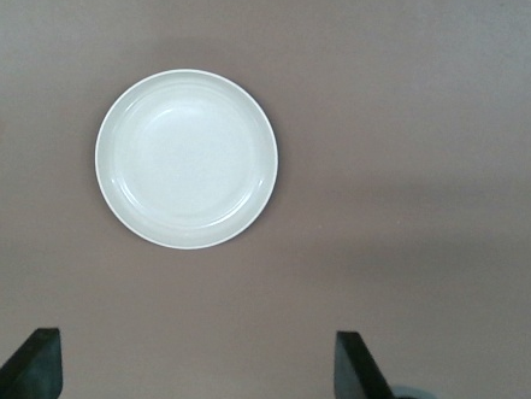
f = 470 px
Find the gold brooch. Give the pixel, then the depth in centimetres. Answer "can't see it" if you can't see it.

can't see it

